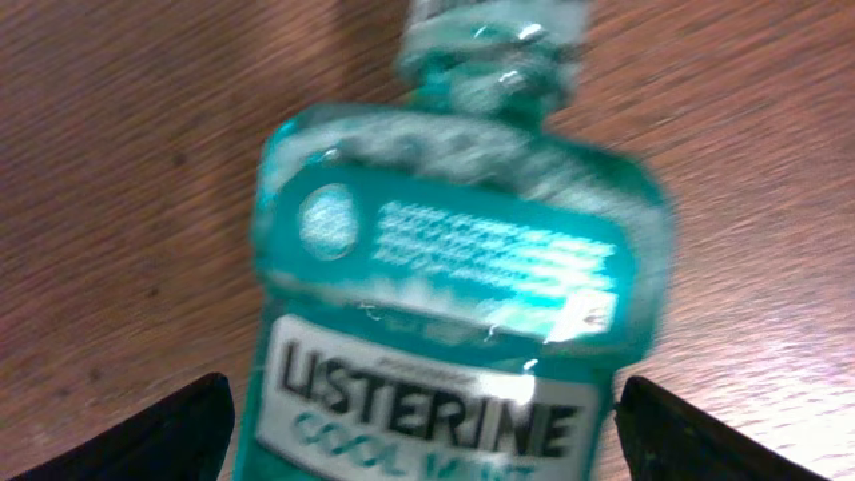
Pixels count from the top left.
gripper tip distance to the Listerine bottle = 2 inches.
